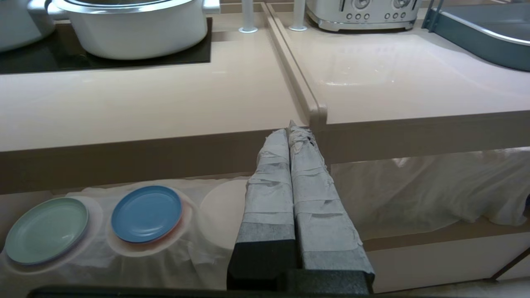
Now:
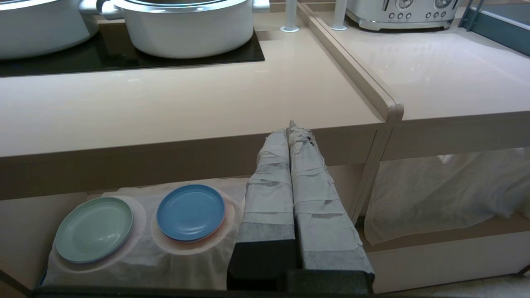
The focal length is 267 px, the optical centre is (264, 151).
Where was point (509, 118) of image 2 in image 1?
[444, 123]
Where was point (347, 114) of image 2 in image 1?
[272, 117]
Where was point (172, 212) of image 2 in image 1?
[128, 213]
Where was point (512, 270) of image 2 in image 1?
[485, 274]
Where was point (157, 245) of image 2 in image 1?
[109, 247]
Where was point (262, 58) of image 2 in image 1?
[208, 60]
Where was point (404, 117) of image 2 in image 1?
[329, 121]
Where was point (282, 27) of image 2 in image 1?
[241, 28]
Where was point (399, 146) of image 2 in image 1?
[330, 150]
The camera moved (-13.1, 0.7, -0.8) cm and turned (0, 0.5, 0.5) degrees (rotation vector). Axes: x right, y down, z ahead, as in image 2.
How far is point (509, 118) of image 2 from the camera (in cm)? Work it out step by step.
Same point in image 1: (444, 123)
Lens distortion: too large to triangulate
Depth by eye ≈ 46.5 cm
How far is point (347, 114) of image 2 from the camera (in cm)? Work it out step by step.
Same point in image 1: (272, 117)
Lens distortion: small
Corrected for the turn = (272, 117) rotated by (0, -0.5, -0.5) degrees = (269, 117)
Parallax in x = 269 - 347 = -78 px
Pixels from centre = 269 - 264 = 5 px
Depth = (focal length × move right - pixels from centre × move ahead) / parallax = (267 × (-13.1) - 5 × (-0.8)) / (-78) = (-3497.7 - (-4)) / (-78) = -3493.7 / (-78) = 44.8 cm
